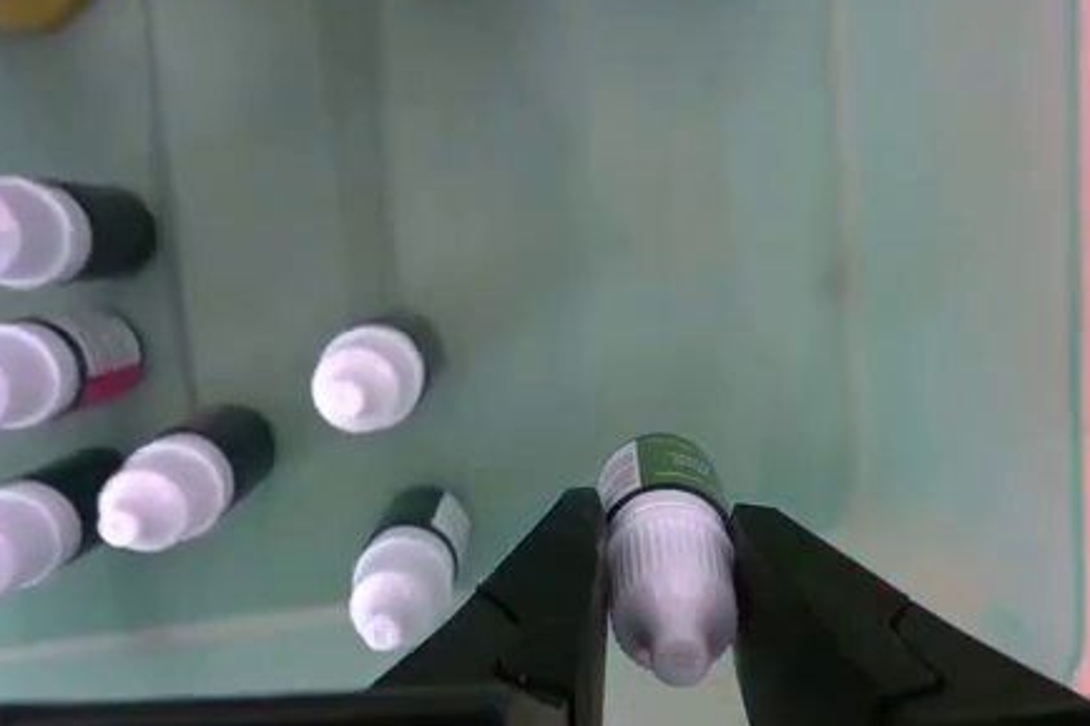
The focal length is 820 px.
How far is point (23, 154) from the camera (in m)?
0.160
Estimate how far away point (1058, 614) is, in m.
0.195
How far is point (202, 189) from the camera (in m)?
0.163
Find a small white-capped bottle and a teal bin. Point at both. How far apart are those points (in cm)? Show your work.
Small white-capped bottle: at (408, 566), depth ≈ 14.3 cm
Teal bin: at (681, 159), depth ≈ 16.9 cm
Difference across the image ≈ 9.4 cm
Depth difference = 16.9 - 14.3 = 2.6 cm
Total distance = sqrt(difference across the image^2 + depth difference^2) = sqrt(9.4^2 + 2.6^2) = 9.8 cm
